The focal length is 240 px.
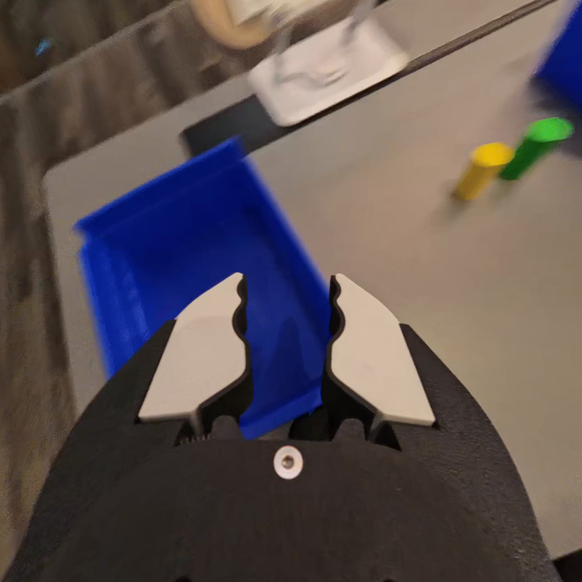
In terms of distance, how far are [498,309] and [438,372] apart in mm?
282

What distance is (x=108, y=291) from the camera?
0.269m

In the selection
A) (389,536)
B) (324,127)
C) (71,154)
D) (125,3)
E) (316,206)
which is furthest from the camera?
(125,3)

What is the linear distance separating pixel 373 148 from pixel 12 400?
181.0cm

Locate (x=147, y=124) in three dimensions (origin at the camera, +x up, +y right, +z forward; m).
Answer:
(0.311, -0.268, 0.455)

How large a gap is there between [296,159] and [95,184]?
360mm

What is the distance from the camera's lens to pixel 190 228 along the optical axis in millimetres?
352

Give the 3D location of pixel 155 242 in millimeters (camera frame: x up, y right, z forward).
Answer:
(68, -190, 344)

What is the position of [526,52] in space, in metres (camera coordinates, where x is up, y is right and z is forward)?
(0.359, 0.354, 0.368)

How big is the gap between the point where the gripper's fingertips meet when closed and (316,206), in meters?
0.241

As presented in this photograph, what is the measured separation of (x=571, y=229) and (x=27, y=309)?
6.569 feet

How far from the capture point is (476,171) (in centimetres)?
27.9

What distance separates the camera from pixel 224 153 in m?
0.282

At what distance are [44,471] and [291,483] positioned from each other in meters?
1.631

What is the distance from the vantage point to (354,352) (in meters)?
0.080

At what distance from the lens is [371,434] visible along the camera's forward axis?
0.216ft

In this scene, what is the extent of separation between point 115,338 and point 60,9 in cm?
363.9

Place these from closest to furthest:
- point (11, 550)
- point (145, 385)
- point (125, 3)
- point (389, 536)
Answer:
point (389, 536) < point (145, 385) < point (11, 550) < point (125, 3)

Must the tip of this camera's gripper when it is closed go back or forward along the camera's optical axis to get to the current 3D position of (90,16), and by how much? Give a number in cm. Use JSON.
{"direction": "forward", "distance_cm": 186.8}

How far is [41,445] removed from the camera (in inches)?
42.48

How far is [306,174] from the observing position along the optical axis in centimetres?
37.0

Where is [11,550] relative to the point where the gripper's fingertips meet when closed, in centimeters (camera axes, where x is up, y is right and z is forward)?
(-105.3, -112.3, 83.8)

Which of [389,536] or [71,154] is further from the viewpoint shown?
[71,154]

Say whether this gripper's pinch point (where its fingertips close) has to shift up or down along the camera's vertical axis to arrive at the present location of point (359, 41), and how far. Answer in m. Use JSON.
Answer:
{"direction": "up", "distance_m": 0.426}

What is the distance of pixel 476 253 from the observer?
30.0 centimetres

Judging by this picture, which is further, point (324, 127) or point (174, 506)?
point (324, 127)

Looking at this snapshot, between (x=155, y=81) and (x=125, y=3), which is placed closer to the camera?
(x=155, y=81)
